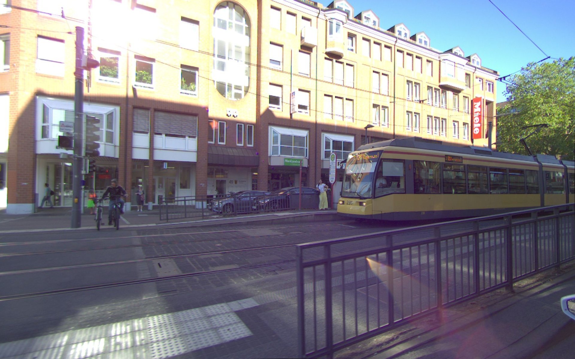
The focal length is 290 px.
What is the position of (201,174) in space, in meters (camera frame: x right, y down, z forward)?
(-6.34, -0.46, 21.32)

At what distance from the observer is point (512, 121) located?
48466mm

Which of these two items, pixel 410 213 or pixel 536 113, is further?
pixel 536 113

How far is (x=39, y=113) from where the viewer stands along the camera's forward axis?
1702 cm

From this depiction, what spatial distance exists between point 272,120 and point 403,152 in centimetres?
1456

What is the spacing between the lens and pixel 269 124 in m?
24.3

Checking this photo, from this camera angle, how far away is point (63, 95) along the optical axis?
17.4m

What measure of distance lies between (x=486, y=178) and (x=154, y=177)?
2201cm

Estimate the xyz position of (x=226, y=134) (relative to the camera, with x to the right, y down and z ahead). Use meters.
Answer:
(-4.95, -3.58, 23.26)

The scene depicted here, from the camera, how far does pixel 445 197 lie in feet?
40.6

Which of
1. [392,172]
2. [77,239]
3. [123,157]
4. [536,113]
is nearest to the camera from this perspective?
[77,239]

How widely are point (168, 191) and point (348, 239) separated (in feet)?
62.9

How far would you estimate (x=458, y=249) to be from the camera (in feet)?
19.2

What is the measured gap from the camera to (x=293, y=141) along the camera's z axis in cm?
2467

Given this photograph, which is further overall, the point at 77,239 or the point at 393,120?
the point at 393,120

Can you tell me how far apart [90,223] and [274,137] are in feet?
48.7

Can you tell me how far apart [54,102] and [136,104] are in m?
4.25

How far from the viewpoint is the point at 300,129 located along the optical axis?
25663 mm

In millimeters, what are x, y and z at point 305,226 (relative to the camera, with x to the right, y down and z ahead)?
(577, 1586, 10838)

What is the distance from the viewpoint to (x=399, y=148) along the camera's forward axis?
1132 centimetres

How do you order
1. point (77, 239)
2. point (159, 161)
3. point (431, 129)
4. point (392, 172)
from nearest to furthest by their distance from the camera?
point (77, 239) < point (392, 172) < point (159, 161) < point (431, 129)

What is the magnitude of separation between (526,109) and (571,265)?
2049 inches

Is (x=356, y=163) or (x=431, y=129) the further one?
(x=431, y=129)
